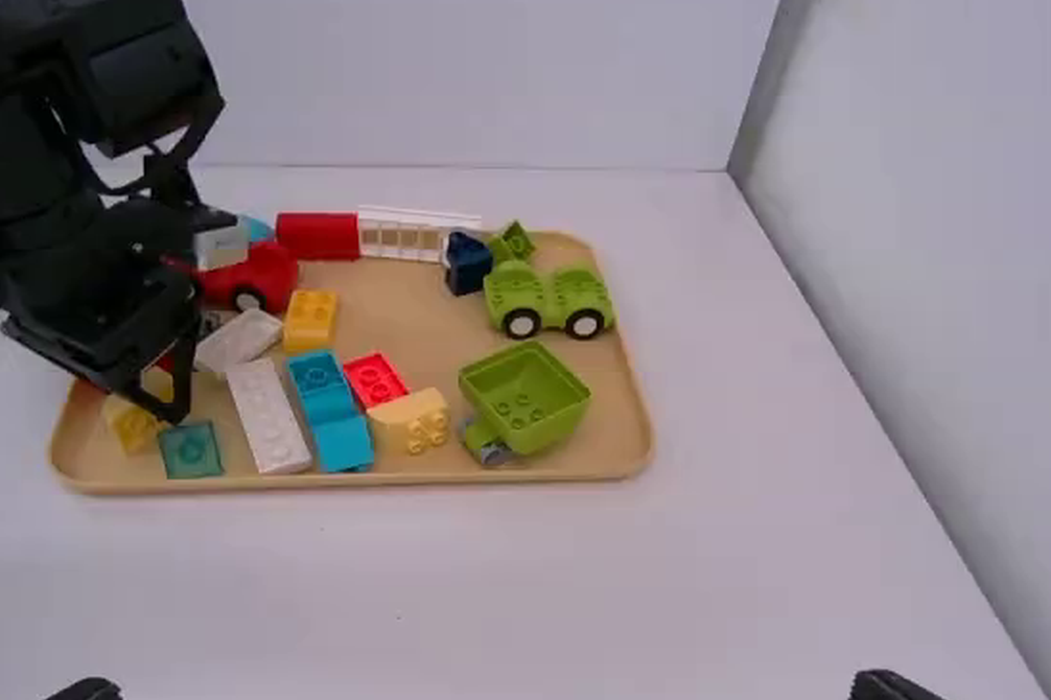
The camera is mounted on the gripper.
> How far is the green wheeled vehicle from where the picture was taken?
22.3 inches
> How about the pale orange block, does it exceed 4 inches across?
No
